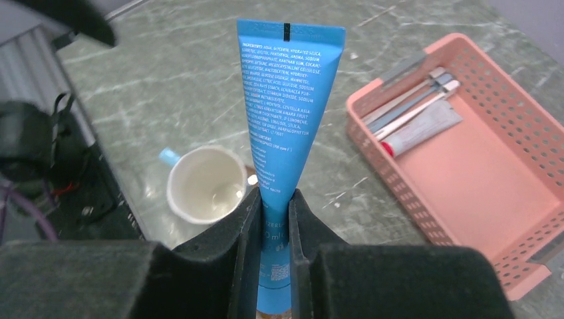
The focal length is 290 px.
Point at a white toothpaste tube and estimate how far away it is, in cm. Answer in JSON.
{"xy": [439, 117], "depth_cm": 44.5}
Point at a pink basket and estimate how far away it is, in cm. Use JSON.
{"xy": [475, 183], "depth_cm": 42.4}
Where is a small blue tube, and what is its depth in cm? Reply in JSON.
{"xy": [290, 52], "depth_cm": 11.0}
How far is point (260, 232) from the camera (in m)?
0.119
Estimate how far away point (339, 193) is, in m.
0.430
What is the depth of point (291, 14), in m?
0.530
